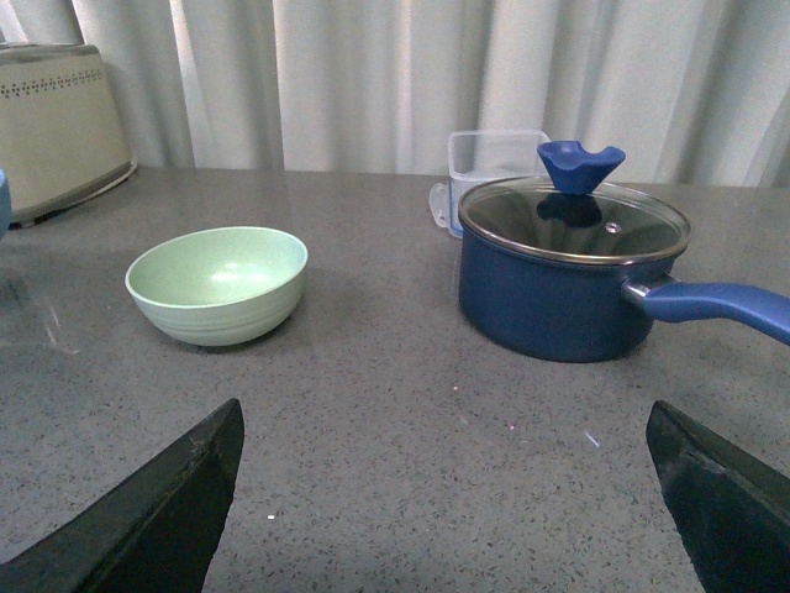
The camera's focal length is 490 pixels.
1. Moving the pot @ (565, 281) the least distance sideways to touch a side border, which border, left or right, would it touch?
right
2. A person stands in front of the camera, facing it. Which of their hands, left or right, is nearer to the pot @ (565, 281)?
left
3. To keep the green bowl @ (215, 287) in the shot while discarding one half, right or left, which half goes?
right
